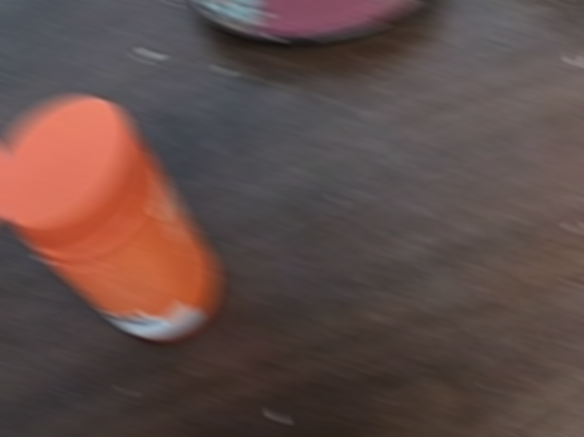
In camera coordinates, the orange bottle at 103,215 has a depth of 7.6 in.
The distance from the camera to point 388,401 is 9.6 in.
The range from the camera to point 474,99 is 12.5 in.
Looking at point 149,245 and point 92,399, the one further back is point 92,399.
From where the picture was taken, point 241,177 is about 12.4 in away.
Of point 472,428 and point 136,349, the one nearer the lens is point 472,428.
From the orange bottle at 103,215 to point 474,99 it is 8.2 in.
